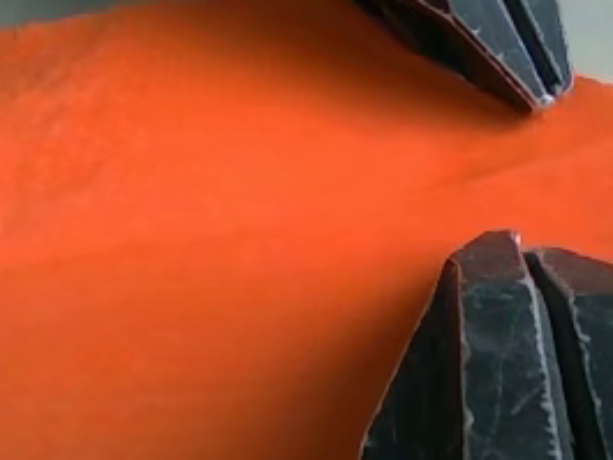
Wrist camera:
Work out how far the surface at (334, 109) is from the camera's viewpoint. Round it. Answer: It's roughly 12 cm from the lens.
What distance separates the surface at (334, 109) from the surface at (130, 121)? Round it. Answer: ~3 cm
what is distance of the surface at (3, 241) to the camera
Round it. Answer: 12 cm, roughly.
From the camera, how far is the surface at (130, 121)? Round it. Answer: Its depth is about 12 cm.
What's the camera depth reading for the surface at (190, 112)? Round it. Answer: 12 cm or so.
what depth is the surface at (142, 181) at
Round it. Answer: Approximately 12 cm.
